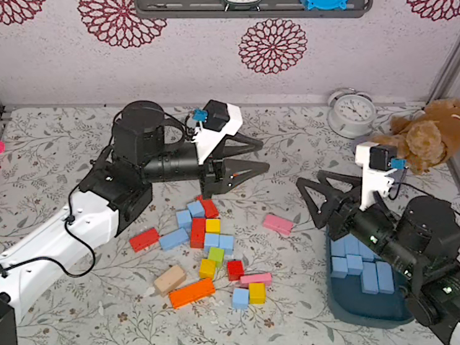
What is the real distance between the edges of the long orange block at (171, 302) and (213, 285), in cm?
9.1
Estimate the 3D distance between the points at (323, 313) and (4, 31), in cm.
94.4
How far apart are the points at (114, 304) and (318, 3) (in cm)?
71.5
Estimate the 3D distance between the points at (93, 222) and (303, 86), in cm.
85.0
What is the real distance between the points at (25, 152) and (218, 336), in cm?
64.4
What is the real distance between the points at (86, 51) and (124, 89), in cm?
14.9
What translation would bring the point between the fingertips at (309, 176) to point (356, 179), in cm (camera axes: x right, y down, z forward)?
6.5, 0.4, -2.7
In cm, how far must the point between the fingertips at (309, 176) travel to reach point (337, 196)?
9.2
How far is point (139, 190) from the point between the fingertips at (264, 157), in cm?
20.1
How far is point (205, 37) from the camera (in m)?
1.130
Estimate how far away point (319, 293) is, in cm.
91.3
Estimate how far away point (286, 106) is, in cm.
124.6
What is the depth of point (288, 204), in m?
1.049
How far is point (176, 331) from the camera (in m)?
0.867
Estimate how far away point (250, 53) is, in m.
1.167
